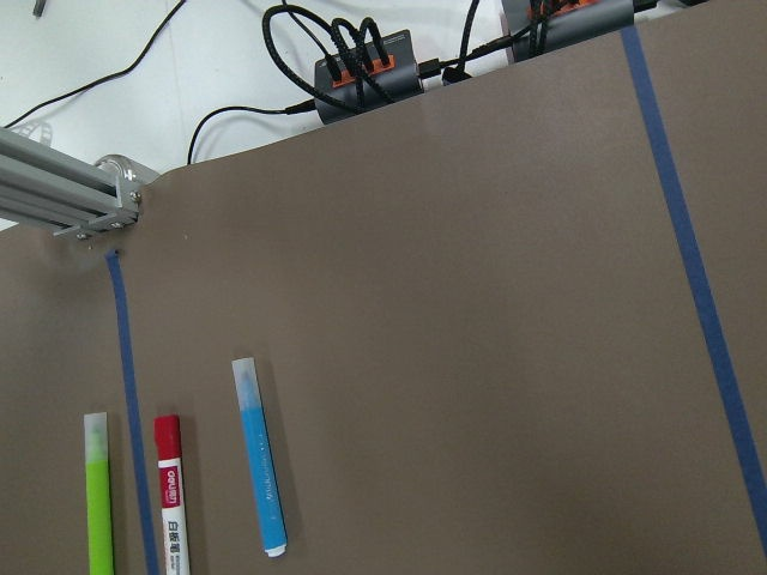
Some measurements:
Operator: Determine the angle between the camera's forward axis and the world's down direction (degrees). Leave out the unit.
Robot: 17
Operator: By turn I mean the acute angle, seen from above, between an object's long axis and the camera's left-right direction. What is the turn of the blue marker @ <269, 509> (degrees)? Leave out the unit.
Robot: 76
